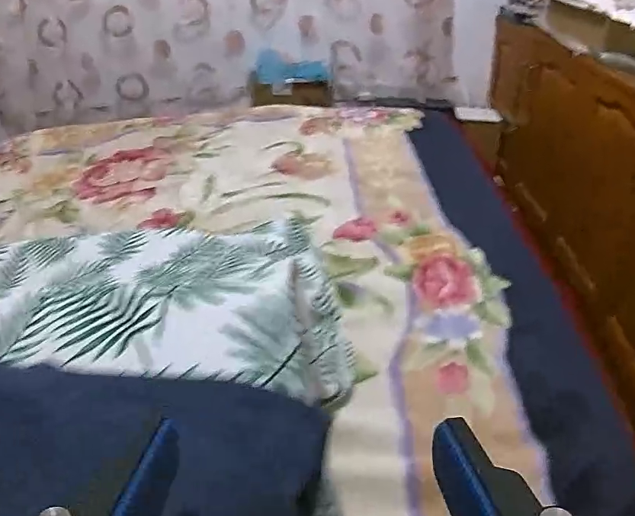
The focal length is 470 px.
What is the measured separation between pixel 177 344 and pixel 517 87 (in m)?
1.794

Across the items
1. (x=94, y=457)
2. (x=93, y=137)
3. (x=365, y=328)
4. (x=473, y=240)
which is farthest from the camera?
(x=93, y=137)

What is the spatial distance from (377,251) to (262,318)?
1.670ft

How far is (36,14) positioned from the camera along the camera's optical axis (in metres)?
1.605

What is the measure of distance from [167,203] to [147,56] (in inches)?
48.88

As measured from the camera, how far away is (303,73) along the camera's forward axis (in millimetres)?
1763

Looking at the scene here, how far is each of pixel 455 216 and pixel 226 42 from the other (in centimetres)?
140.5

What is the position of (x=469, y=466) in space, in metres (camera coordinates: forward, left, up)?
(0.089, -0.032, -0.043)

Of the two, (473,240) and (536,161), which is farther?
(536,161)

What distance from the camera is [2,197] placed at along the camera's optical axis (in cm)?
98.3

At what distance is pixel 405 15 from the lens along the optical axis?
1.725 metres

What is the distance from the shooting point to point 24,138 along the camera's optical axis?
1.298m

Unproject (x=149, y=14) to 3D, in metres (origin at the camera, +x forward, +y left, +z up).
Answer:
(1.691, 0.684, 1.028)

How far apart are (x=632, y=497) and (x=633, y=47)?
1.332 meters

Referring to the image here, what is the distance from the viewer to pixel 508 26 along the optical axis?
165.1 centimetres

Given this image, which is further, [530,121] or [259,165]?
[530,121]

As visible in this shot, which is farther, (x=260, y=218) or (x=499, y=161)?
(x=499, y=161)

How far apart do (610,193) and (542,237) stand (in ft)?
1.357

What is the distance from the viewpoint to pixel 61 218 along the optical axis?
0.885 m

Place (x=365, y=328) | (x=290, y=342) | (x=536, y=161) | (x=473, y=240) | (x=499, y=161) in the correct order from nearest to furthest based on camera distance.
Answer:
(x=290, y=342) → (x=365, y=328) → (x=473, y=240) → (x=536, y=161) → (x=499, y=161)

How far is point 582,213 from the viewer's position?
1272 millimetres

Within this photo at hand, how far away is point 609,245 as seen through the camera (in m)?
1.133

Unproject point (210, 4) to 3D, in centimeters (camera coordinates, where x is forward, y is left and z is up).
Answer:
(170.1, 42.7, 104.5)
